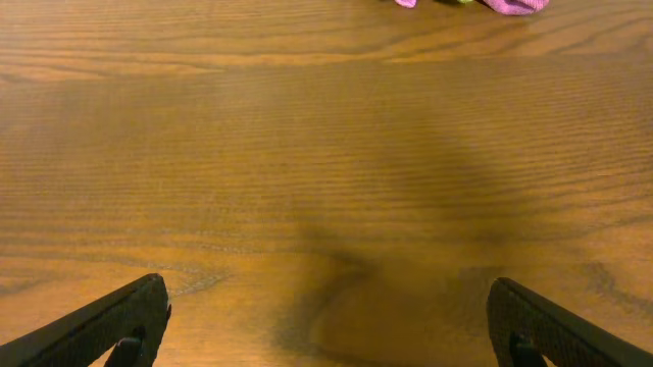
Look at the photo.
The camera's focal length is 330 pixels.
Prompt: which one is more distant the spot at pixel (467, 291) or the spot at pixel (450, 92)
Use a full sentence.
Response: Of the spot at pixel (467, 291) and the spot at pixel (450, 92), the camera is farther from the spot at pixel (450, 92).

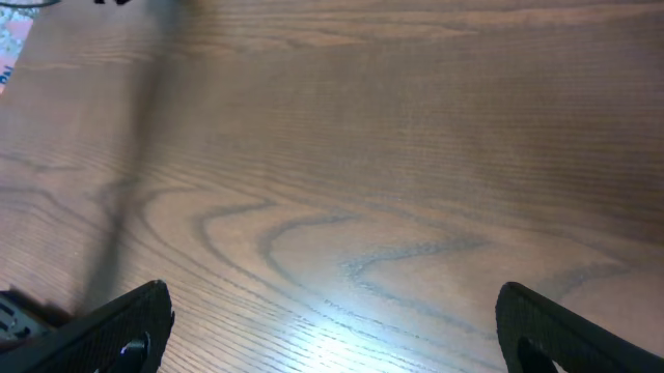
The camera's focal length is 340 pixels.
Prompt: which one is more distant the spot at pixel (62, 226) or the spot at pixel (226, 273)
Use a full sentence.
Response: Of the spot at pixel (62, 226) and the spot at pixel (226, 273), the camera is farther from the spot at pixel (62, 226).

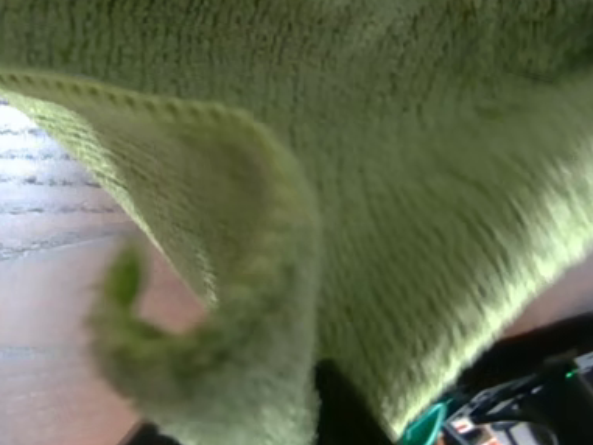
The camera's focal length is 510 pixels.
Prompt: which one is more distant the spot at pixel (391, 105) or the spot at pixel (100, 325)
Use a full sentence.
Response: Of the spot at pixel (391, 105) and the spot at pixel (100, 325), the camera is farther from the spot at pixel (100, 325).

